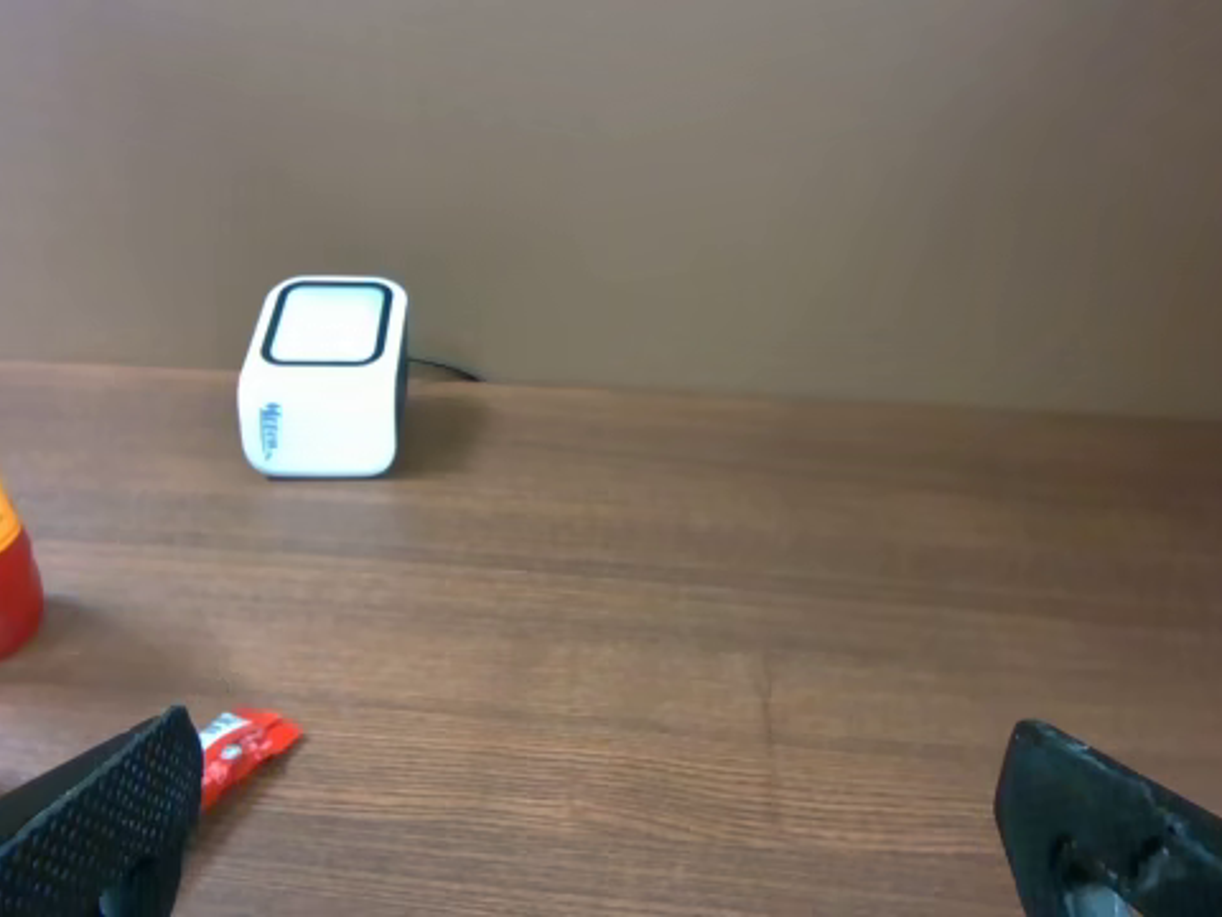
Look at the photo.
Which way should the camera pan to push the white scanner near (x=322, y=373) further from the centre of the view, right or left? right
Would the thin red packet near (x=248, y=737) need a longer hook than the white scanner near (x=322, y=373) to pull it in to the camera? no
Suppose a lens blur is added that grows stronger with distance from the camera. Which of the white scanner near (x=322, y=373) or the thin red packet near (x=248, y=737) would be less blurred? the thin red packet
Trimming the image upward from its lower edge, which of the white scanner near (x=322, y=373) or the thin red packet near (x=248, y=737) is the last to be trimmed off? the white scanner
